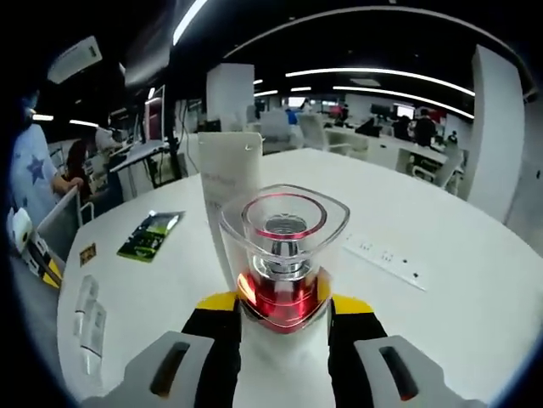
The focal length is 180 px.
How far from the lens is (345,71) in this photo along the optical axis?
3595 millimetres

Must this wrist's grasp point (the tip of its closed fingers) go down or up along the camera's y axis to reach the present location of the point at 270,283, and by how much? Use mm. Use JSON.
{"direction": "up", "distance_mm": 26}

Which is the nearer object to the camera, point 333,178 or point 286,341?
point 286,341

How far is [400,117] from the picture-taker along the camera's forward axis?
3209 mm

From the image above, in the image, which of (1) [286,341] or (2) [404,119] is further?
(2) [404,119]

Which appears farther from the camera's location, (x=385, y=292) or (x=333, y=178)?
(x=333, y=178)

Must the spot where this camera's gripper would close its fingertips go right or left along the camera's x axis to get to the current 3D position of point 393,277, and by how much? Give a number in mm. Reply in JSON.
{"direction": "right", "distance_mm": 153}

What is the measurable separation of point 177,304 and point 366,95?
5341mm

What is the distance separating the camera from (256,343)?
0.151m

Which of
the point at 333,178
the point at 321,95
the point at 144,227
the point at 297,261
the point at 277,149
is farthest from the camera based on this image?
the point at 321,95

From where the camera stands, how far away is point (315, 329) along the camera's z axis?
166 mm

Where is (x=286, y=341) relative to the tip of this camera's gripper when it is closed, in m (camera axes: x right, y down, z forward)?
(-0.007, 0.080, 0.027)

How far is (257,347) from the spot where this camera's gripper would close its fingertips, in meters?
0.094

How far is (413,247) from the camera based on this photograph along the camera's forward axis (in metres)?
0.269

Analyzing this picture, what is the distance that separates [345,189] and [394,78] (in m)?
5.060

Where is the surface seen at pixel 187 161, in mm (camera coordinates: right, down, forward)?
(-1054, -571, 1730)

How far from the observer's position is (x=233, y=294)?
0.311 ft

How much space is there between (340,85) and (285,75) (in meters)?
1.662

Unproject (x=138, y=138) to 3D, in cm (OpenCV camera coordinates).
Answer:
(-125.0, -64.8, 108.6)

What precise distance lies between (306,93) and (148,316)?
5.702 metres

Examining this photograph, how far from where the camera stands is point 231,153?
0.084m

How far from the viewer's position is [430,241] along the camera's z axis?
27.7 cm

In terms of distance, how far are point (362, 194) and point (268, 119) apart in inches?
98.24

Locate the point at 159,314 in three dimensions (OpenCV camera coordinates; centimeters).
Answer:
(-15.9, 13.0, 16.3)

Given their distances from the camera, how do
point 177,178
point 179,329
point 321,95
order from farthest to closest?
1. point 321,95
2. point 177,178
3. point 179,329

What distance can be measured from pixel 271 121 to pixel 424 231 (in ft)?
8.679

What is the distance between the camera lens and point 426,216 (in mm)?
360
